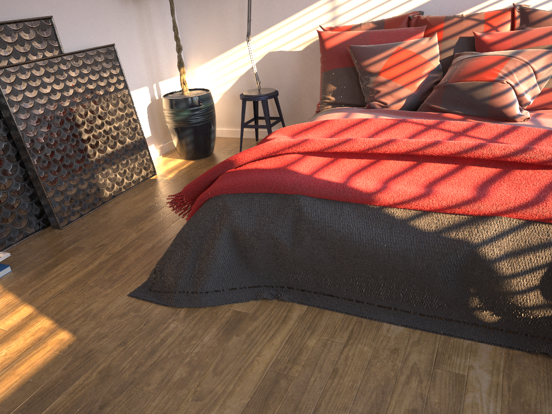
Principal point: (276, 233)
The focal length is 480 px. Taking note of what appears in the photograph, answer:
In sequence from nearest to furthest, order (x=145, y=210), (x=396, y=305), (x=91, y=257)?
1. (x=396, y=305)
2. (x=91, y=257)
3. (x=145, y=210)

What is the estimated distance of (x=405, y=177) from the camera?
6.59ft

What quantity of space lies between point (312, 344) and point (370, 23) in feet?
8.55

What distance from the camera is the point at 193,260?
7.30ft

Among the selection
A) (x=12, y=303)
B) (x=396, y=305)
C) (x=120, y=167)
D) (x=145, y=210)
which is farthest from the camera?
(x=120, y=167)

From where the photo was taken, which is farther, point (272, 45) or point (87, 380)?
point (272, 45)

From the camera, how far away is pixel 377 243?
1.89 m

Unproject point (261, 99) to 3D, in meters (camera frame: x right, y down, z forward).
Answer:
(-0.12, -1.10, 3.94)

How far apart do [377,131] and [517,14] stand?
1626 mm

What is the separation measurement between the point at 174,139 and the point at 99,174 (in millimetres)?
877

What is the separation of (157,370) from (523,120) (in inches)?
88.1

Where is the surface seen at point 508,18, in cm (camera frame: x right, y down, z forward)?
(153, -141, 313)

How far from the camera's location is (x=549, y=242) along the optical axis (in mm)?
1677

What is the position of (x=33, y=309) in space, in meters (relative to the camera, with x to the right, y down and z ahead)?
(-1.18, 0.37, 2.31)

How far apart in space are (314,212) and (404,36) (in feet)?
6.25

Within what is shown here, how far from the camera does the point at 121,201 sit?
3.46 meters

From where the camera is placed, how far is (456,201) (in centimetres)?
181

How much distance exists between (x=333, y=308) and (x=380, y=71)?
1.71m

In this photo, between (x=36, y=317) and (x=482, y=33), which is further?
(x=482, y=33)

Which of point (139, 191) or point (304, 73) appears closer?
point (139, 191)

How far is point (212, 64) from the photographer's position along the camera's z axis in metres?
4.45

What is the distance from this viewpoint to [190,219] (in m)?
2.31

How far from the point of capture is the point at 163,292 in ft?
7.50
